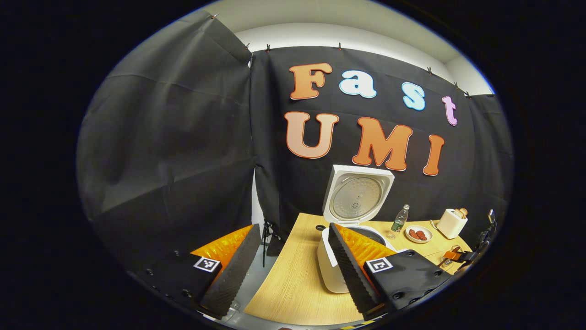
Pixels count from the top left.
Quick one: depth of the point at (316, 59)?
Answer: The point at (316, 59) appears at a camera distance of 73.0 cm.
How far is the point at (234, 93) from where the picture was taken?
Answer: The distance between the lens and the point at (234, 93) is 71.4 cm.
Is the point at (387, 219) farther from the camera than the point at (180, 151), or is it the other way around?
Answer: Of the pair the point at (387, 219) and the point at (180, 151), the one farther out is the point at (387, 219).
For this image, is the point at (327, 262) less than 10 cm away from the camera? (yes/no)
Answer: No
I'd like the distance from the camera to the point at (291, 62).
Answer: The scene depth at the point at (291, 62) is 77.7 cm.
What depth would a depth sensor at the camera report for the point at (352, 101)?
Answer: The camera is separated from the point at (352, 101) by 73.6 cm.
